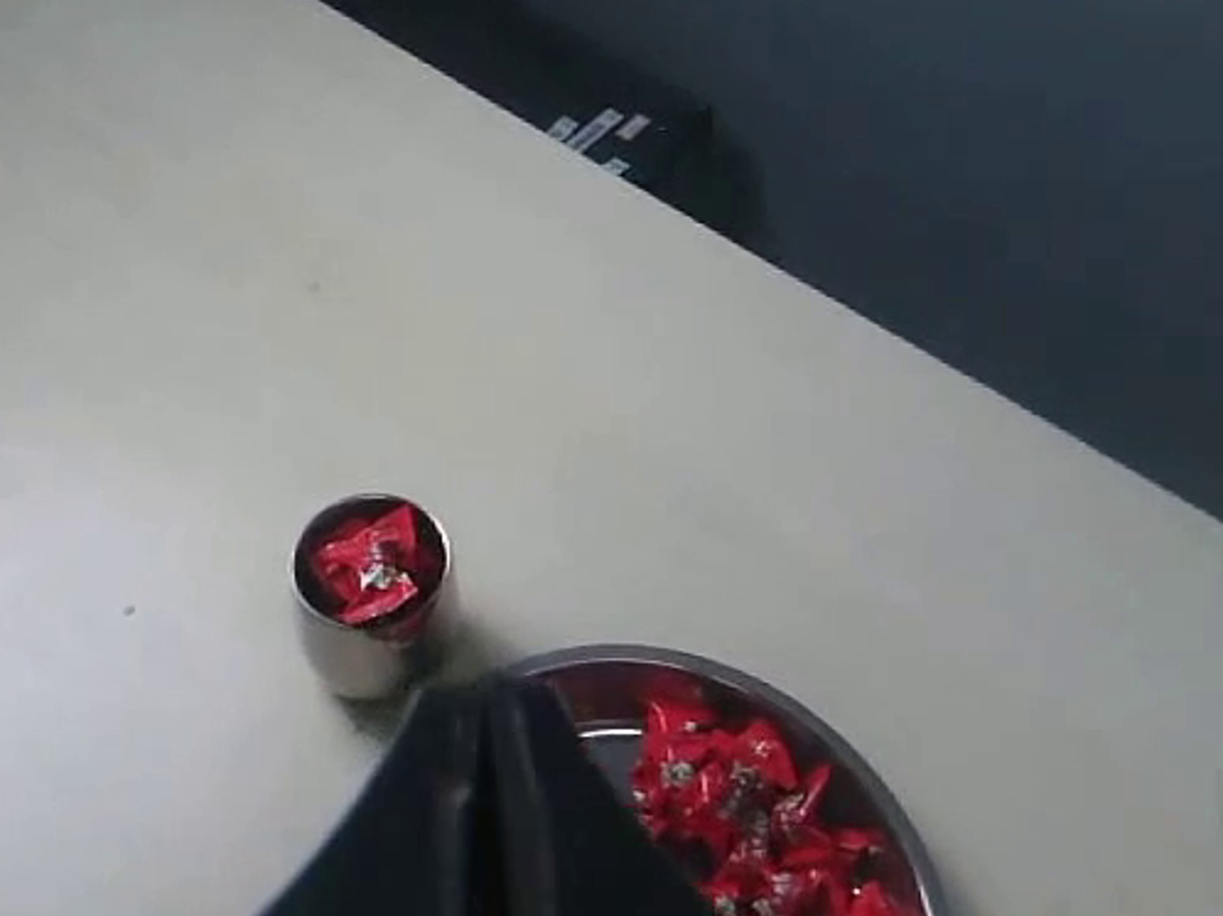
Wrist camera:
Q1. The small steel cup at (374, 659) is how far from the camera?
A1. 49.6 cm

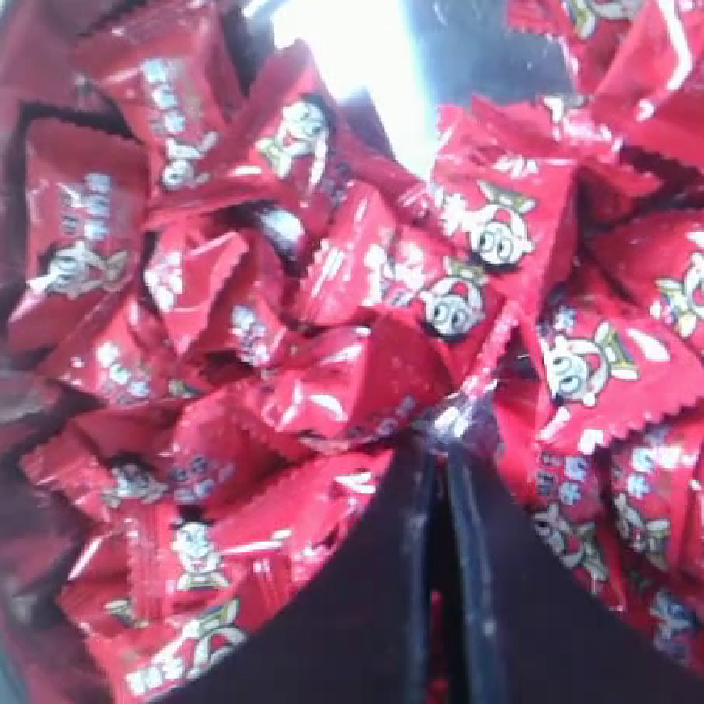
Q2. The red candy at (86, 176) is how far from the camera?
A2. 15.2 cm

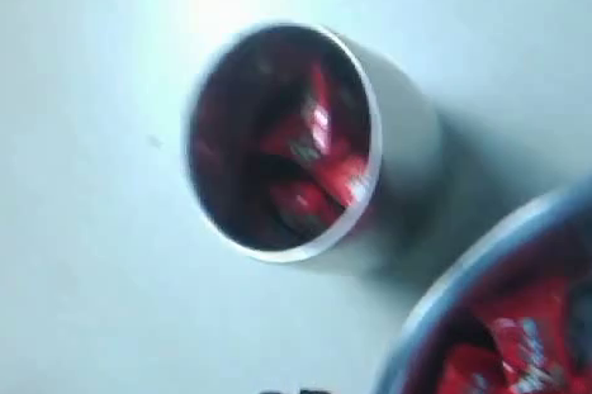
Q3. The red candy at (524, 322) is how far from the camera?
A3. 20.2 cm

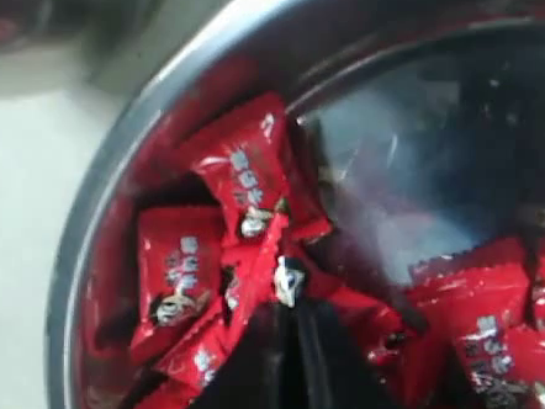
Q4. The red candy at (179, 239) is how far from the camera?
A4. 15.4 cm

